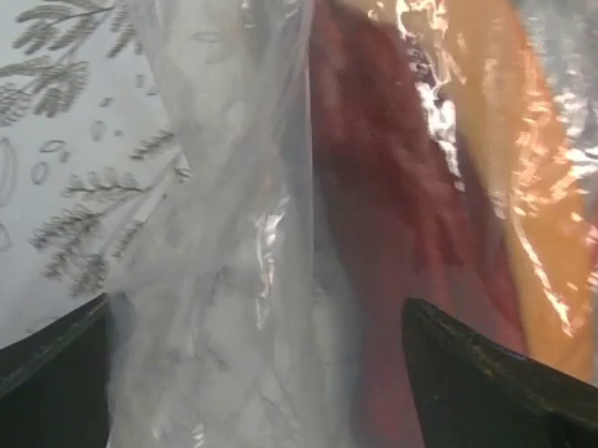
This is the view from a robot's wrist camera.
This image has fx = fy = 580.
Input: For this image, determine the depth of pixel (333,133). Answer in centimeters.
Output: About 19.3 cm
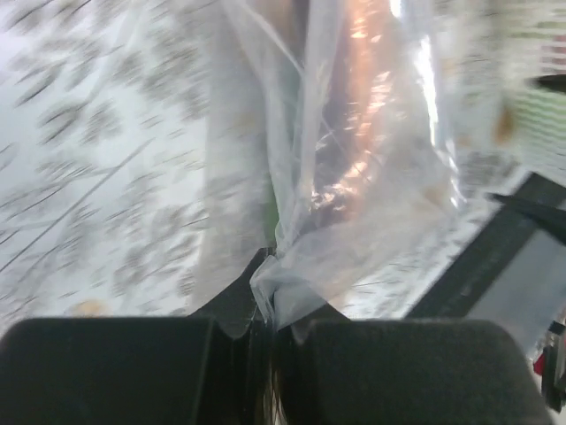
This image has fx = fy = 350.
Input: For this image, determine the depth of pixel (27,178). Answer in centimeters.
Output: About 16.7 cm
